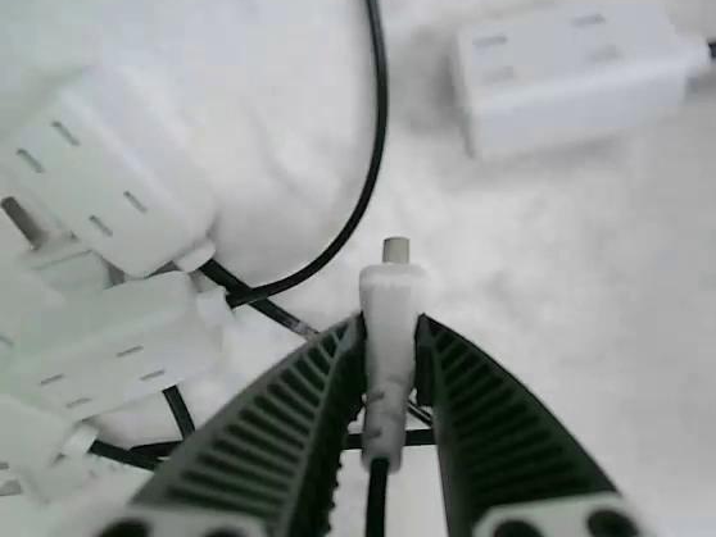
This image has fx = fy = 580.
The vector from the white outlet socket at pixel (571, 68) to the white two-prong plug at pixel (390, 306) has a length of 2.5in.
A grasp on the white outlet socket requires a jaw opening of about 1.2in.
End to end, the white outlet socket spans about 2.2in.
